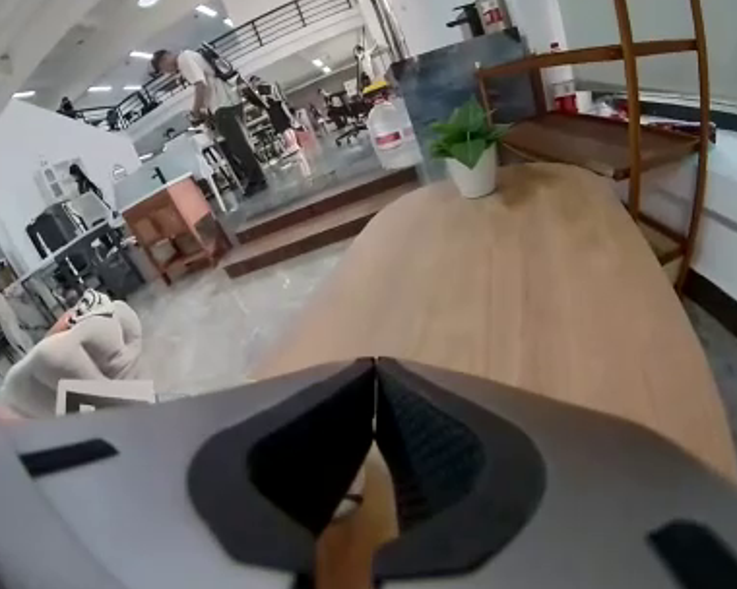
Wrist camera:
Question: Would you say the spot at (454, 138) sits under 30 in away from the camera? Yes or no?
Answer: yes

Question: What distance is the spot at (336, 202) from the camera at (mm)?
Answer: about 2025 mm

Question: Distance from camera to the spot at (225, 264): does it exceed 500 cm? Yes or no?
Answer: no

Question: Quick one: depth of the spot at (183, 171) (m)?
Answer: about 2.212 m

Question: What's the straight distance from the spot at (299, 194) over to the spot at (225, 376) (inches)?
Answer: about 61.3 in

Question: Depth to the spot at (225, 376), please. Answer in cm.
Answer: about 132.6 cm

